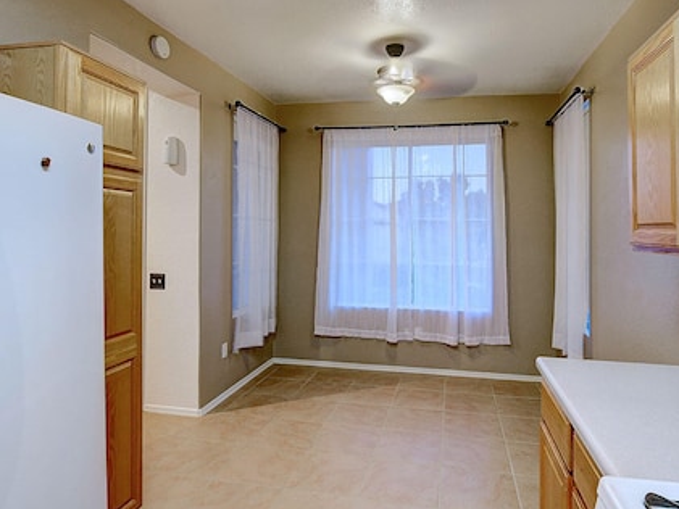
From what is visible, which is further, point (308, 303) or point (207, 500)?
point (308, 303)

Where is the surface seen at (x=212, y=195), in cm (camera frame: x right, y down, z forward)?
(-98, -45, 357)

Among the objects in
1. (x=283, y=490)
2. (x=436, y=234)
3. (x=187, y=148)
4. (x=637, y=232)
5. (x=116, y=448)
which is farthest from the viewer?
(x=436, y=234)

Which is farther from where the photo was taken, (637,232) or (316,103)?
(316,103)

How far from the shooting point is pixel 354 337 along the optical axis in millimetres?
4390

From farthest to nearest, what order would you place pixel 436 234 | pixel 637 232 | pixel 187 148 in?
pixel 436 234, pixel 187 148, pixel 637 232

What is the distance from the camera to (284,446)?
2.78 meters

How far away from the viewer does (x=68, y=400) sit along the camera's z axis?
139 centimetres

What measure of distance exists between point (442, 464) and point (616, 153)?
7.21 ft

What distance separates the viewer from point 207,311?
3.49m

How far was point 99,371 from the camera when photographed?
1.51 metres

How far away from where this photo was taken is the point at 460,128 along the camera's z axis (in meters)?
4.02

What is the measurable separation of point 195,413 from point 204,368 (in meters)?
0.35

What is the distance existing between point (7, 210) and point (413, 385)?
3.35 metres

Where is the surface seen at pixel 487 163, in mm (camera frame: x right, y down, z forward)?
(1406, -843, 3931)

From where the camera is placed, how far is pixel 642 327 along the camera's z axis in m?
2.09

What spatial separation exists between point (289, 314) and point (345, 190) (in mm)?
1442

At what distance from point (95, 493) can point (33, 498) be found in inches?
9.5

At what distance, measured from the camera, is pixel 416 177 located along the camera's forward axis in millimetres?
4123

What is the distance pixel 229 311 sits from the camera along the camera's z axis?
379 cm

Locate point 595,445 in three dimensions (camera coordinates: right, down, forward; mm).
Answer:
(637, 474, 956)

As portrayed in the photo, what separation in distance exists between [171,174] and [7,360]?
243 centimetres

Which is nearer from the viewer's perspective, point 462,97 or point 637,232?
point 637,232
